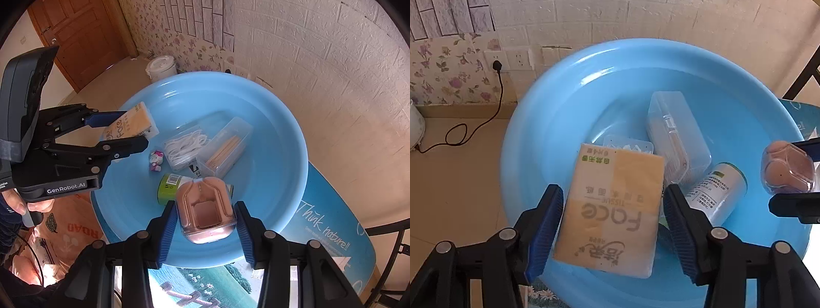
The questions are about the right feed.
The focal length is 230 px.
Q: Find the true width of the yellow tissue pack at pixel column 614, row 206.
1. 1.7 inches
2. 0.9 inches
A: 1.
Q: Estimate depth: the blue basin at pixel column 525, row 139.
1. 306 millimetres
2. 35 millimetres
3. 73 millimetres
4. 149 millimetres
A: 4.
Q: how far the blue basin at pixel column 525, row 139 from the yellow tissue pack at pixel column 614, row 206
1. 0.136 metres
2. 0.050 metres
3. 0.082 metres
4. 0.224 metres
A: 3.
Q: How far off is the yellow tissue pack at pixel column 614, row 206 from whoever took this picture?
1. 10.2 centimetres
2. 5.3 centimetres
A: 1.
